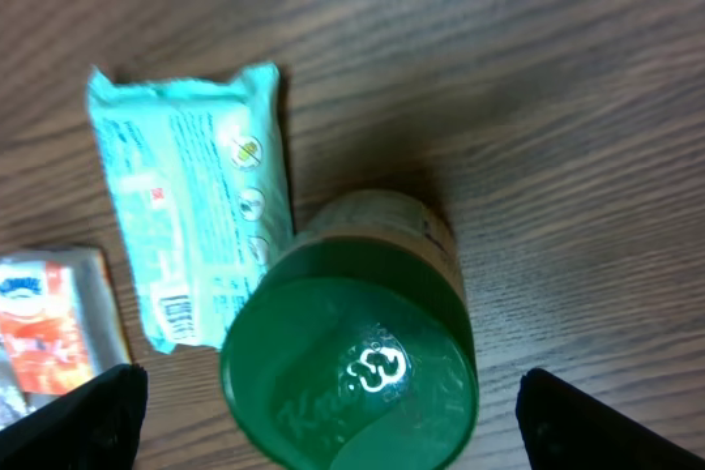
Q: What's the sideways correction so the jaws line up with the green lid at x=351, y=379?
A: right: 0.4 centimeters
